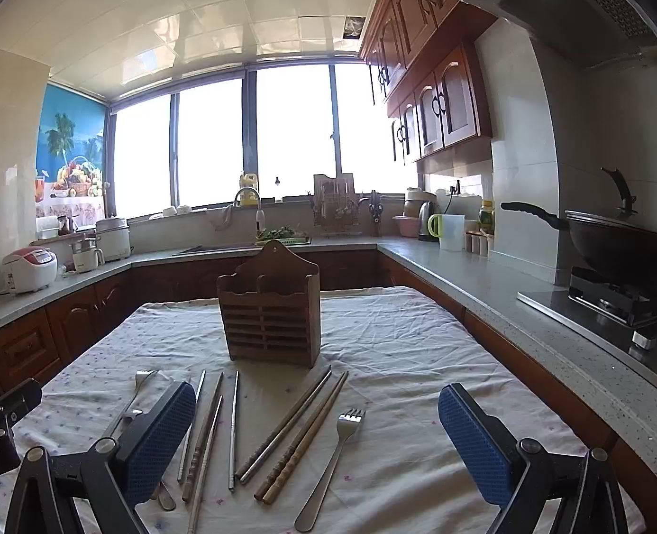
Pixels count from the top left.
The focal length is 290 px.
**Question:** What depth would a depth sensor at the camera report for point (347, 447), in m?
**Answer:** 0.25 m

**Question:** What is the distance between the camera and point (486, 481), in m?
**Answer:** 0.06 m

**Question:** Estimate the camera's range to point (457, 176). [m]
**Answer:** 1.63 m

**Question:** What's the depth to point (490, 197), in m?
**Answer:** 1.28 m

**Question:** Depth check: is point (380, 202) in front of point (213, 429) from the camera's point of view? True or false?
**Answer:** false

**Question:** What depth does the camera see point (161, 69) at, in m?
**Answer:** 1.71 m

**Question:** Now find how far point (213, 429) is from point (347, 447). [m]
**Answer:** 0.15 m

